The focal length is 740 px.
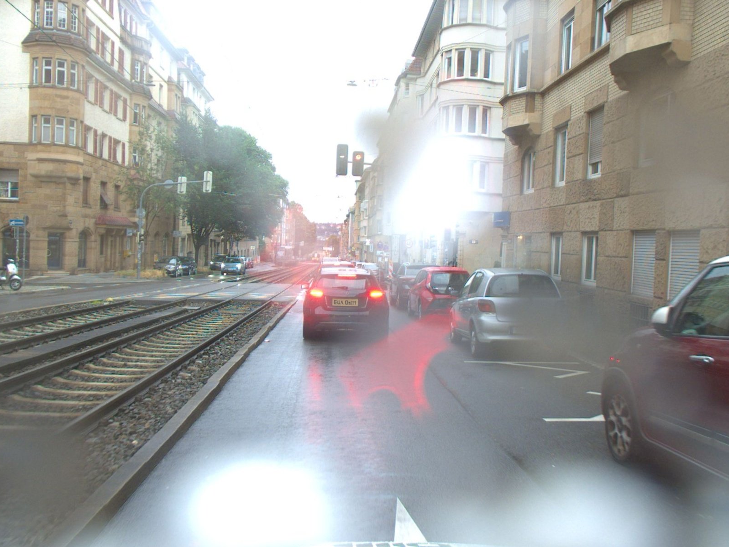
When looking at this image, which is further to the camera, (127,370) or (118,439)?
(127,370)

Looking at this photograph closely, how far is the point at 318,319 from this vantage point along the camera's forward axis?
47.7 ft

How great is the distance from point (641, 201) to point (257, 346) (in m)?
9.46

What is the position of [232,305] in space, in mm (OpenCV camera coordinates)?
(-4669, 1074, 26064)

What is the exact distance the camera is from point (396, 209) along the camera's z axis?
68567mm

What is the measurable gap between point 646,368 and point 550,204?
62.1 feet

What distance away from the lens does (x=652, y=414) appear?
5.46 m

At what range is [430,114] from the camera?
55047 millimetres

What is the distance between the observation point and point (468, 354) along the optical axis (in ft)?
41.5

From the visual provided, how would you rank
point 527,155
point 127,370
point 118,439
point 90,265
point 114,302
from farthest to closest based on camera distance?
1. point 90,265
2. point 527,155
3. point 114,302
4. point 127,370
5. point 118,439

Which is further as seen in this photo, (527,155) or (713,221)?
(527,155)

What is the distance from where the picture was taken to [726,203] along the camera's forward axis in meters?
13.2

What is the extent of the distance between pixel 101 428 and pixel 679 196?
1236 cm

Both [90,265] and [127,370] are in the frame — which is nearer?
[127,370]

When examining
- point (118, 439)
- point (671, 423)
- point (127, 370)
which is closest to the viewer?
point (671, 423)

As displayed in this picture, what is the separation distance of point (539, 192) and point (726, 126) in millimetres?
11774

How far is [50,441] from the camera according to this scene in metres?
5.84

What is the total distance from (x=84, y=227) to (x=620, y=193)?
38.2m

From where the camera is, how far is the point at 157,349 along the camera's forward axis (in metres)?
13.2

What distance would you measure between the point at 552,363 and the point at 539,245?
1348 cm

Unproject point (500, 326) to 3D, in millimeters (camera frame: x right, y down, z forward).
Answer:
(2267, 839, 12361)

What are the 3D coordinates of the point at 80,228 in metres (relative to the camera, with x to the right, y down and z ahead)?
(-18.11, -2.71, 46.62)

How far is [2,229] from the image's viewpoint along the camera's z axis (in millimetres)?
44173
